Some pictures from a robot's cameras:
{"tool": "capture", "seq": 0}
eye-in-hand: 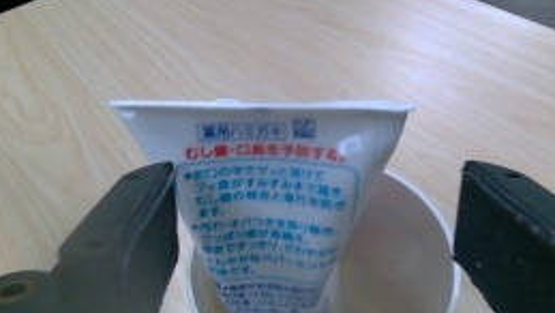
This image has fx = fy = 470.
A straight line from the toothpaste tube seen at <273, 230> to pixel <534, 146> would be 0.23 m long.
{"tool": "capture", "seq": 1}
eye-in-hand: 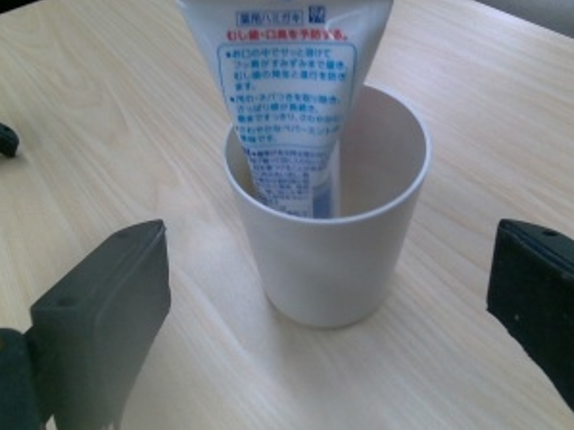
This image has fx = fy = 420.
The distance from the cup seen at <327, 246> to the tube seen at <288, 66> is 0.06 m.
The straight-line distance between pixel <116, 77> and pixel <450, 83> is 0.28 m.
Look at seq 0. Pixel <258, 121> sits 0.10 m from the camera.
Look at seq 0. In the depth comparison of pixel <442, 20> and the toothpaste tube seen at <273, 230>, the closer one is the toothpaste tube seen at <273, 230>.
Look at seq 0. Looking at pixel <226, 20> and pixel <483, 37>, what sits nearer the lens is pixel <483, 37>.
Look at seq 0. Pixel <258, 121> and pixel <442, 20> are 0.33 m apart.
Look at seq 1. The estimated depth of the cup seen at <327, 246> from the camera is 0.14 m.
